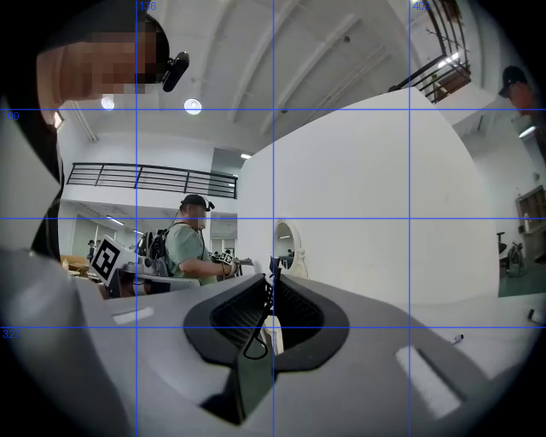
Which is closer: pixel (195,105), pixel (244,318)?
pixel (244,318)
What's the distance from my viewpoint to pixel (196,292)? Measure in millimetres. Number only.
68
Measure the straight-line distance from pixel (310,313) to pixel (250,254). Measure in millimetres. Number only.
2582
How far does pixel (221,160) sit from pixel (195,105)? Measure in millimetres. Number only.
2054
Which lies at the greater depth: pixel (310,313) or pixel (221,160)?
pixel (221,160)
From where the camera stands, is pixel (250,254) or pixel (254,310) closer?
pixel (254,310)
